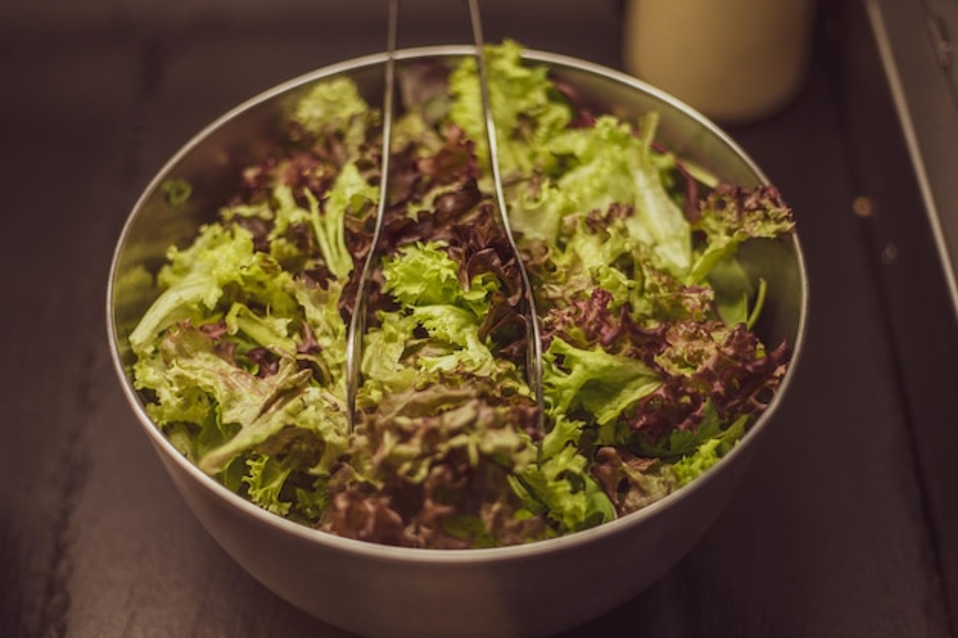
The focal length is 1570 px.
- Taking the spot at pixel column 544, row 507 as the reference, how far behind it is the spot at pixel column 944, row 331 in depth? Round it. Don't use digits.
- thirteen centimetres
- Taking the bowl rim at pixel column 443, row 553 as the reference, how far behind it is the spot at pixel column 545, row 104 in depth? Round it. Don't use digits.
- twenty-one centimetres
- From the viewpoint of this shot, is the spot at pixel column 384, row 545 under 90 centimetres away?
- yes
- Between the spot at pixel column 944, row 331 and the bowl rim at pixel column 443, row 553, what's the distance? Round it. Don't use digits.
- thirty-two centimetres
